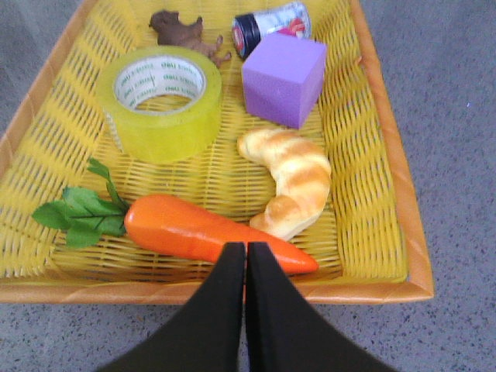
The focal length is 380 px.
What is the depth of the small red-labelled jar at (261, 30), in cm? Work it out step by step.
Actual size: about 8.3 cm
Edges: (233, 40), (308, 15)
Apparent size = sqrt((308 - 233)^2 + (40 - 15)^2) = 79 px
Depth = focal length * actual size / apparent size = 380 * 8.3 / 79 = 39.9 cm
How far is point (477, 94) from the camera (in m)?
0.410
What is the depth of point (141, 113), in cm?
31.2
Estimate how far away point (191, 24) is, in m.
0.424
